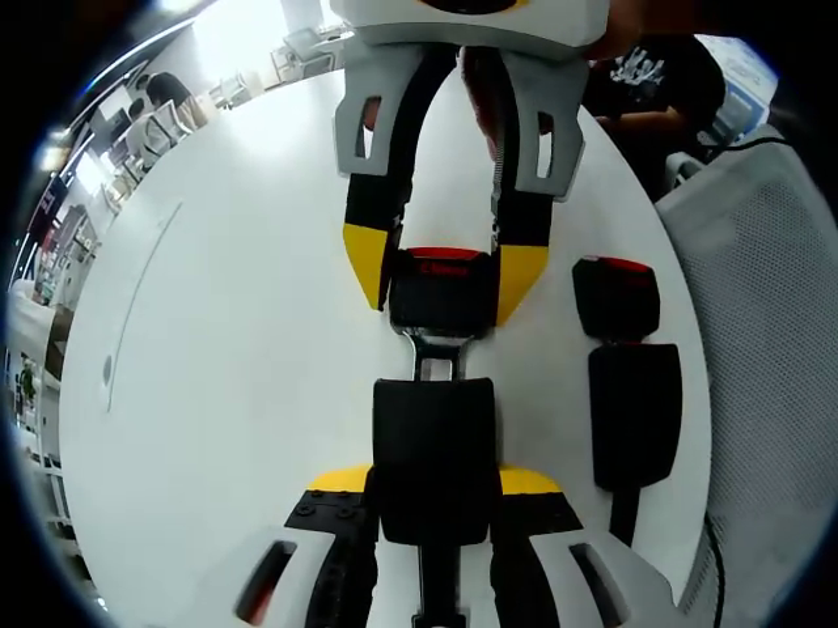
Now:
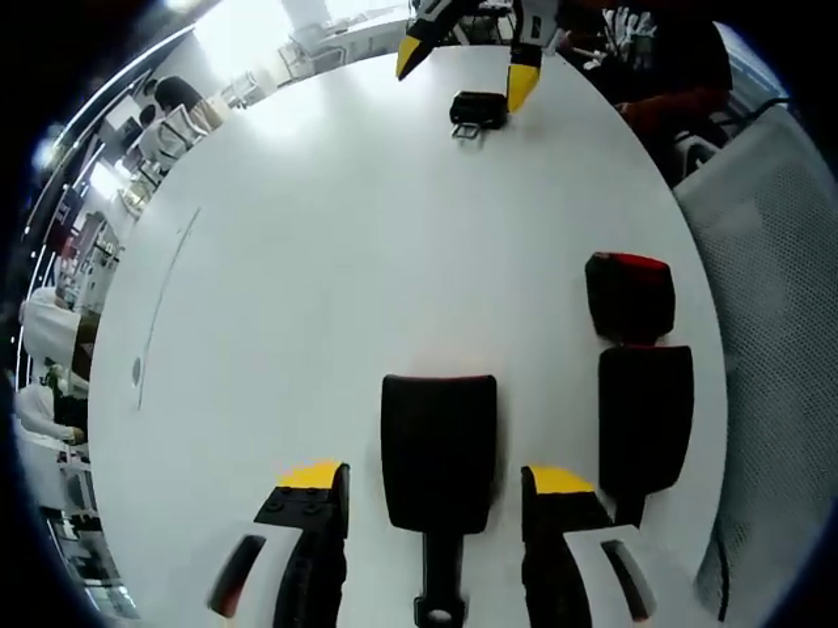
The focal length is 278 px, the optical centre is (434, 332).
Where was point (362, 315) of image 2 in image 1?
[348, 317]
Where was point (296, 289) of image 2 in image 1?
[279, 291]
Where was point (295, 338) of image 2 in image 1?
[277, 341]
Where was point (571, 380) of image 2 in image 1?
[563, 379]
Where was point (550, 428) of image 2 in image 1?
[545, 427]
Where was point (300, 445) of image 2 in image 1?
[283, 454]
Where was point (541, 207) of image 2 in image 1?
hidden
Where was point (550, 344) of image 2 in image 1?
[541, 345]
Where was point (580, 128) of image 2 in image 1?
hidden
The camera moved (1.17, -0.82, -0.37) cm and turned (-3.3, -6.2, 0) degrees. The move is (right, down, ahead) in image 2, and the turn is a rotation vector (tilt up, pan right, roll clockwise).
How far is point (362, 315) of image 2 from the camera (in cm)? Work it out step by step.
Same point in image 1: (348, 317)
Lens distortion: small
With the camera's turn undone = (348, 317) rotated by (3.3, 6.2, 0) degrees = (380, 301)
Disparity in x = 380 - 362 = 18 px
Pixels from centre = 380 - 434 = -54 px
Depth = (focal length * move right - pixels from centre * move ahead) / disparity = (278 * 1.17 - (-54) * (-0.37)) / 18 = (325.26 - 19.98) / 18 = 305.28 / 18 = 17.0 cm
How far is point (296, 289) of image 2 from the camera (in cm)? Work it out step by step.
Same point in image 1: (279, 291)
Lens distortion: too large to triangulate
Estimated depth ≈ 19.0 cm
